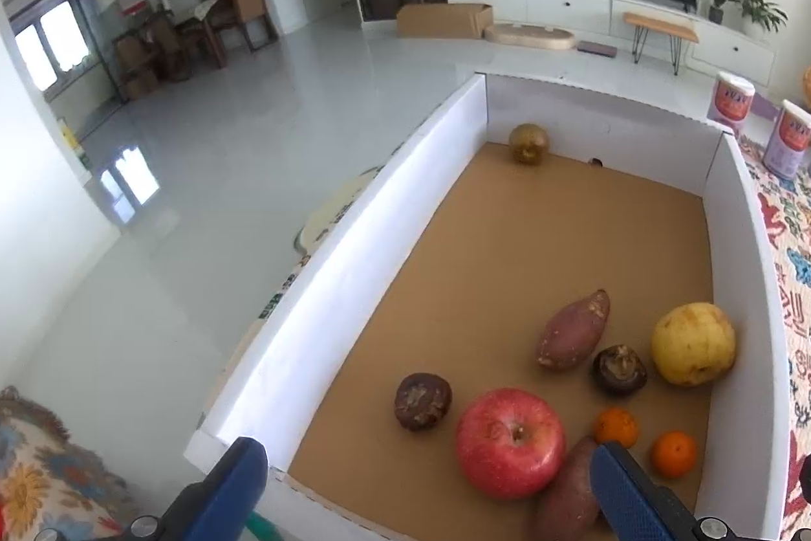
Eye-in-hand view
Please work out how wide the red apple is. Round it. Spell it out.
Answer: six centimetres
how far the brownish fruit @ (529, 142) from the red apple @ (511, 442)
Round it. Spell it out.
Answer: thirty-four centimetres
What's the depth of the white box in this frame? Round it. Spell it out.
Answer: twenty-four centimetres
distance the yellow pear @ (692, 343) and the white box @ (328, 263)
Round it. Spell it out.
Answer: twenty-four centimetres
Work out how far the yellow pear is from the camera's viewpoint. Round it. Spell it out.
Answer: twenty-two centimetres
